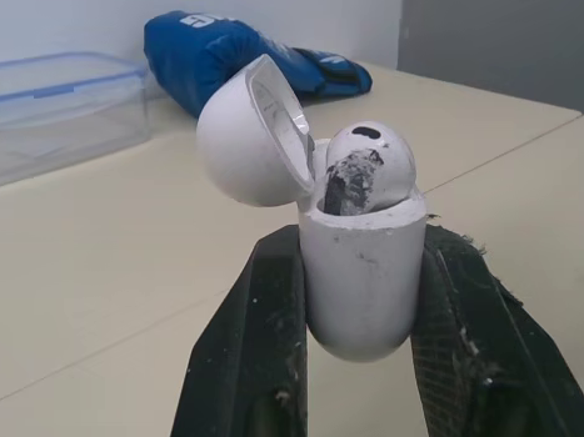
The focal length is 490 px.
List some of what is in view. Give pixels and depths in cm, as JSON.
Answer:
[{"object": "case", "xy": [360, 272], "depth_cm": 7.2}]

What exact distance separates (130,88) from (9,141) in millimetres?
117

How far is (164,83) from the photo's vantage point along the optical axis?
55.5 centimetres

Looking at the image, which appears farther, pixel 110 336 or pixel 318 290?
pixel 110 336

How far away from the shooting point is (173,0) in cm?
59.6

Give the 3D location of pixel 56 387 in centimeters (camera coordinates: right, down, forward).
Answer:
(-10.6, 7.6, 22.9)

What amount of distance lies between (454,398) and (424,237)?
26mm

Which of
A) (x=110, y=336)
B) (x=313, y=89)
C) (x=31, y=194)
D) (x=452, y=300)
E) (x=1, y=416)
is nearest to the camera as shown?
(x=452, y=300)

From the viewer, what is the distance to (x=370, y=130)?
78 mm

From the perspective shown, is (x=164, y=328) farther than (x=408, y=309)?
Yes

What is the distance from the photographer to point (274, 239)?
0.082 metres

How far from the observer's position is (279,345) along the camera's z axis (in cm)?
6.3

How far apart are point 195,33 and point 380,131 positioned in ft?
1.532

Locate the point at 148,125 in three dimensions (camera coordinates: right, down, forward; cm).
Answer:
(-14.7, -9.6, 50.7)

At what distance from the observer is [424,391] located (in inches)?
2.98

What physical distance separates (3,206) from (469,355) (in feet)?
1.351

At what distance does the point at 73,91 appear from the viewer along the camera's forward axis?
0.428 m

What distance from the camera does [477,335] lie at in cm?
6.2
